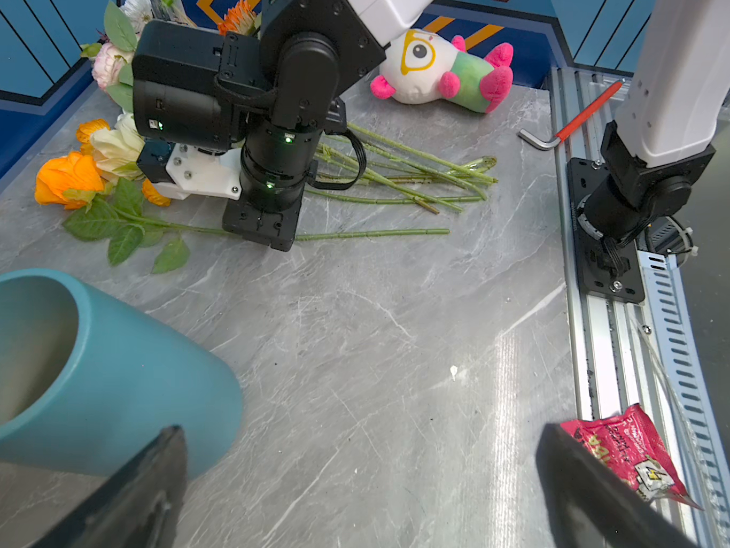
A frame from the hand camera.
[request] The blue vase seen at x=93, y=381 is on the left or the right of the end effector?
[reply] Left for the blue vase seen at x=93, y=381.
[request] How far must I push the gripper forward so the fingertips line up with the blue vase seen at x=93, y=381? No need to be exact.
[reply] Around 0.06 meters to go.
